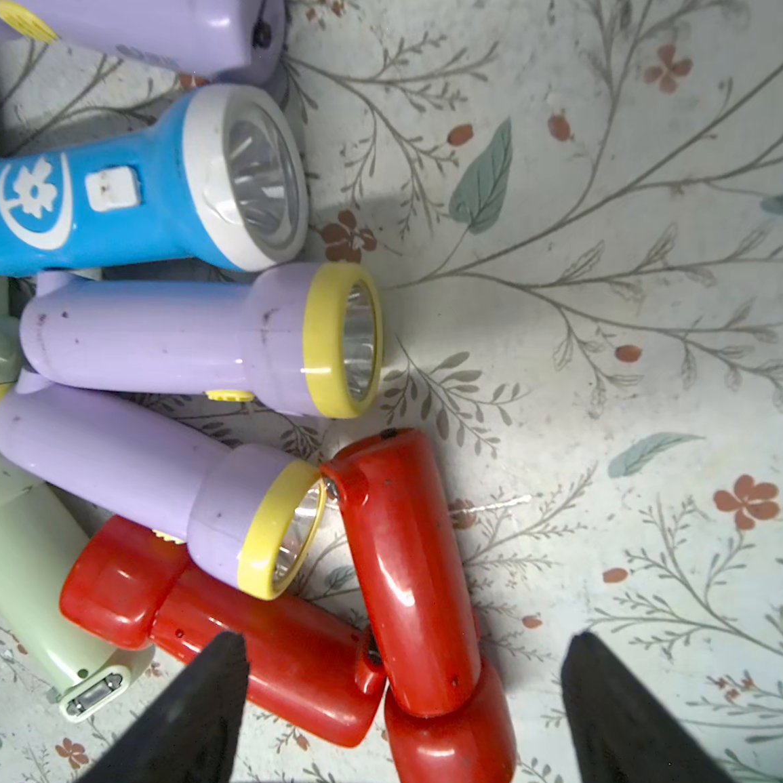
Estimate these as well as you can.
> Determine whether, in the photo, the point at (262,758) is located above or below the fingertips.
Below.
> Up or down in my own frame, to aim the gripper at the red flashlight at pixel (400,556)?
Down.
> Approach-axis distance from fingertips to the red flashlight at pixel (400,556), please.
48 mm.
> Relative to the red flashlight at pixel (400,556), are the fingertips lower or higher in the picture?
Lower.
